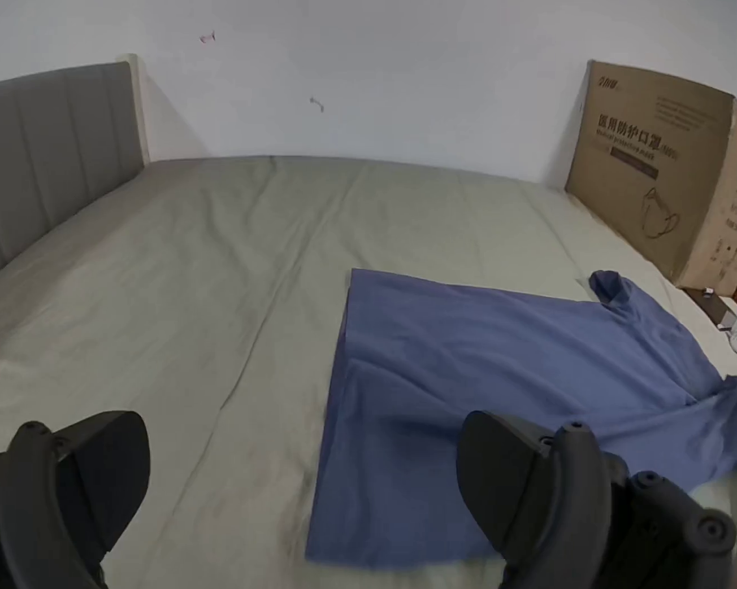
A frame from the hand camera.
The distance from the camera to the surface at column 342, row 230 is 53.9 centimetres.
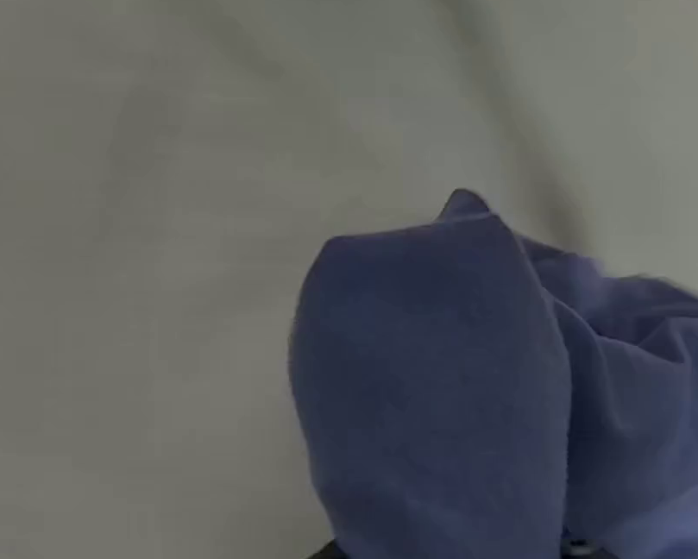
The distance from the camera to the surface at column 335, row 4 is 23.8 centimetres.
